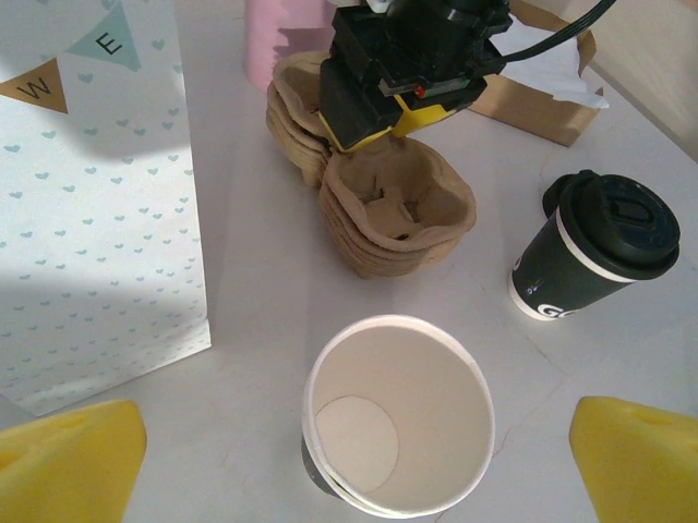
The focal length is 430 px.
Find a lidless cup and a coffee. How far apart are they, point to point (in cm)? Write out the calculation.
Lidless cup: at (398, 414), depth ≈ 28.1 cm
Coffee: at (600, 245), depth ≈ 29.4 cm
Difference in the image plane ≈ 18.0 cm
Depth difference = 29.4 - 28.1 = 1.3 cm
Straight-line distance = √(difference in the image plane² + depth difference²) = √(18.0² + 1.3²) = 18.0 cm
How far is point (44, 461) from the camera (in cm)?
6.6
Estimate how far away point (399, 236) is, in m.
0.365
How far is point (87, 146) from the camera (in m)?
0.132
